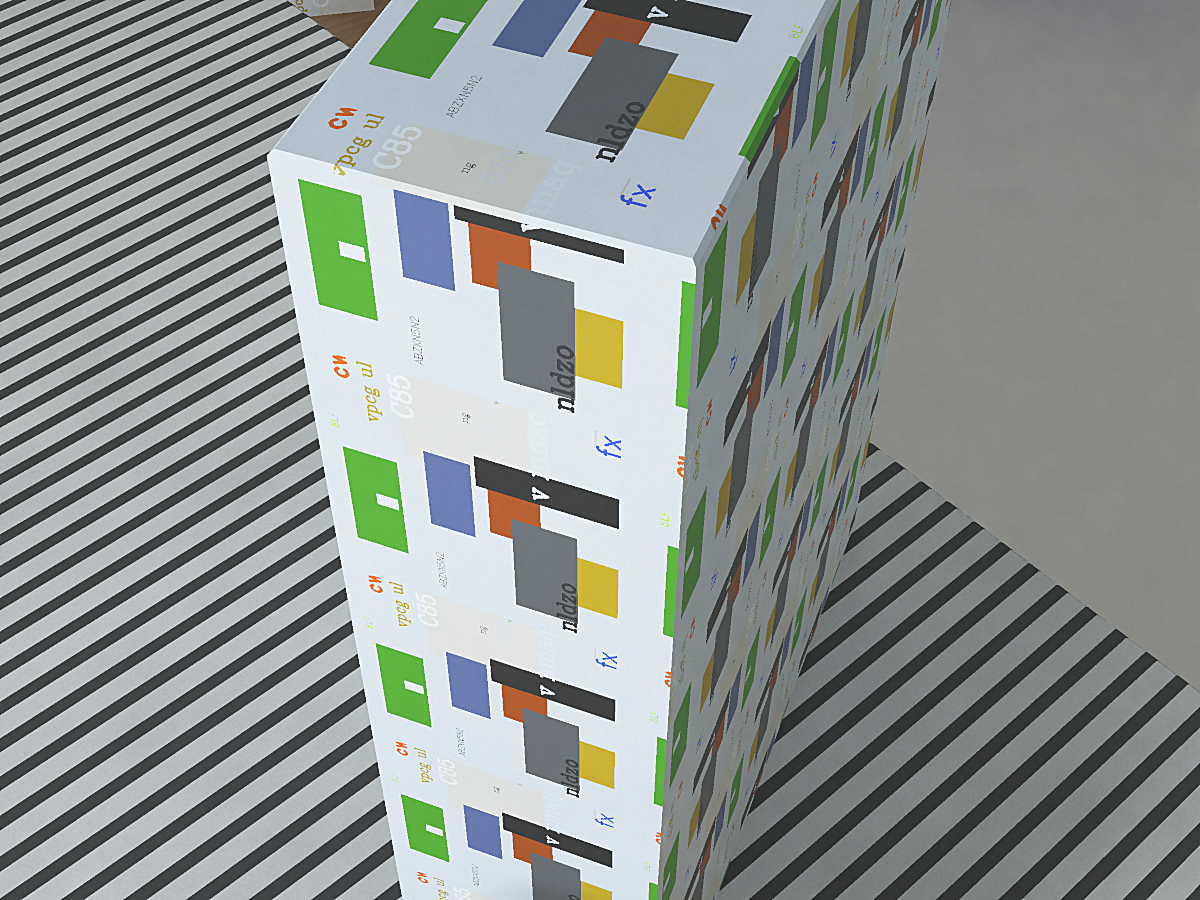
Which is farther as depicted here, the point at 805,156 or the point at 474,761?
the point at 474,761

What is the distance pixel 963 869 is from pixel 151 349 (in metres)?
0.319

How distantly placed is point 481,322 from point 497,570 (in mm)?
57

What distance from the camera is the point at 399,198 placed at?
0.732 feet

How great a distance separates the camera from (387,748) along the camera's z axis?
1.108 feet

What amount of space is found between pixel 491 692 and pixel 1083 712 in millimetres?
248

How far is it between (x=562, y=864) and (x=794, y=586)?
0.352 feet

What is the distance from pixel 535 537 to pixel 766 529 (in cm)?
8.8

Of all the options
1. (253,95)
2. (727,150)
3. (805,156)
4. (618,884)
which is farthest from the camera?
(253,95)

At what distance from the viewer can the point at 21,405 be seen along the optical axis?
1.875 feet

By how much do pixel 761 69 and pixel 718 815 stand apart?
21.7 centimetres

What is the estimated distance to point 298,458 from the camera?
55.7cm

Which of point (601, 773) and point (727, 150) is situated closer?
point (727, 150)

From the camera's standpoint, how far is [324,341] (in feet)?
0.823

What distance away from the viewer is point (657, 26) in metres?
0.244

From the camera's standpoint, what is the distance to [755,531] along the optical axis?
32.9cm

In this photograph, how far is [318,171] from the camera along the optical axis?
0.225 m

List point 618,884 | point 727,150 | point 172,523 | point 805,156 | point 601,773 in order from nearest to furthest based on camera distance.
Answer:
point 727,150 → point 805,156 → point 601,773 → point 618,884 → point 172,523

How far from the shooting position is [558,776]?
1.050ft

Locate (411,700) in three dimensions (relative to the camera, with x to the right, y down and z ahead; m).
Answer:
(-0.035, 0.047, 0.320)

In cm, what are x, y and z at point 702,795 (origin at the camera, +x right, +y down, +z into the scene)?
(2.2, 7.4, 36.5)

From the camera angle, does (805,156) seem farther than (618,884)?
No

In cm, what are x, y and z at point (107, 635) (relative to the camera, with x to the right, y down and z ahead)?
(-14.7, 5.5, 51.1)
